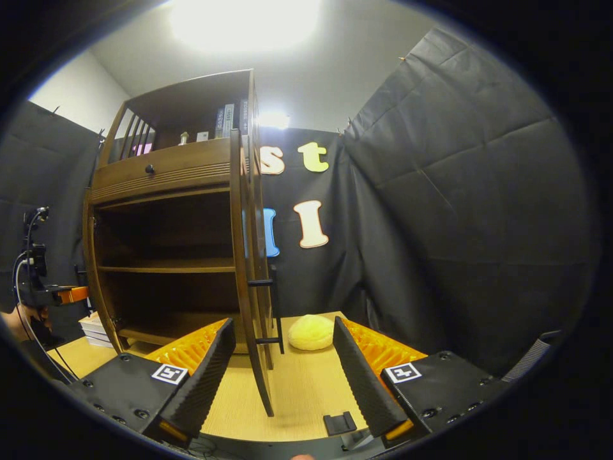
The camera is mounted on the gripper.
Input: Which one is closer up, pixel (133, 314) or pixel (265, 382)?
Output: pixel (265, 382)
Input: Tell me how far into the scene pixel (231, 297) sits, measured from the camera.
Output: approx. 87.9 cm
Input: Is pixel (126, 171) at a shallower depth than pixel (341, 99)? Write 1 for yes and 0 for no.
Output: 1
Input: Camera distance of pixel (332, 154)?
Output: approx. 151.6 cm
